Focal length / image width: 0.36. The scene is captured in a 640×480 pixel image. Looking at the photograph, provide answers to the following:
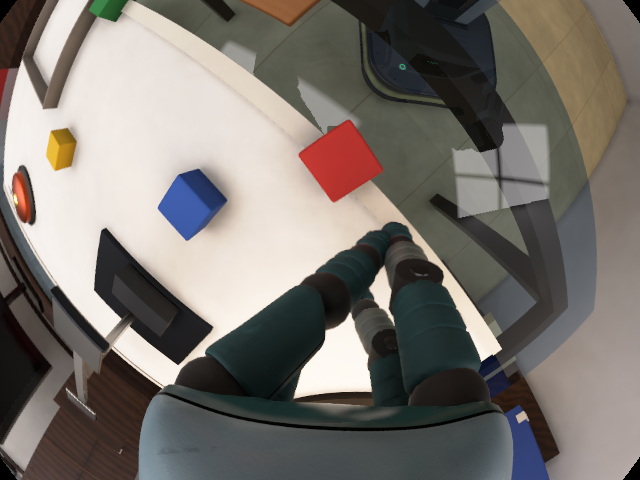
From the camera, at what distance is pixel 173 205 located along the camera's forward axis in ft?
0.459

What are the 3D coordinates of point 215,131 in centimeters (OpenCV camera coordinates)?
(-7.5, -7.8, 14.4)

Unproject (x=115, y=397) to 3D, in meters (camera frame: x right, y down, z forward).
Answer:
(-1.019, 0.785, 0.642)

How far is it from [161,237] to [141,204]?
0.123ft

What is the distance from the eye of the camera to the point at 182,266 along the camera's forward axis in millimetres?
194

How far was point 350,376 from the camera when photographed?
0.808ft

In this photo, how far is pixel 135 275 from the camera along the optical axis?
0.618ft

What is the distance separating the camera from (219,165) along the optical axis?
15.4 cm

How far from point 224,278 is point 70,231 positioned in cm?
26.8

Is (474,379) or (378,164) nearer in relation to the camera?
(474,379)

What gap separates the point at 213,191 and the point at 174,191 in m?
0.029

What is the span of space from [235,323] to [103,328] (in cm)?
32.2

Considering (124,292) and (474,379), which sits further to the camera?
(124,292)

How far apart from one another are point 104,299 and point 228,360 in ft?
1.130

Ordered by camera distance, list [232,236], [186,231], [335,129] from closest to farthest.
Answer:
[335,129], [186,231], [232,236]

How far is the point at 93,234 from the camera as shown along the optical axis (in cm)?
18.8

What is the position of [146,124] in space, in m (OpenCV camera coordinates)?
(-0.145, -0.096, 0.140)

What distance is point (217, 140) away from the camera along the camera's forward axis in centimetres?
14.6

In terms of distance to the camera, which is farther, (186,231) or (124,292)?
(124,292)

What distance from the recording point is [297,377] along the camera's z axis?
8.3 centimetres

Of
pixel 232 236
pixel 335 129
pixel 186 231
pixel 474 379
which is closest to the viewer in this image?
pixel 474 379

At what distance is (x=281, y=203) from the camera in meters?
0.164

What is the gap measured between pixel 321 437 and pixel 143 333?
1.117 feet
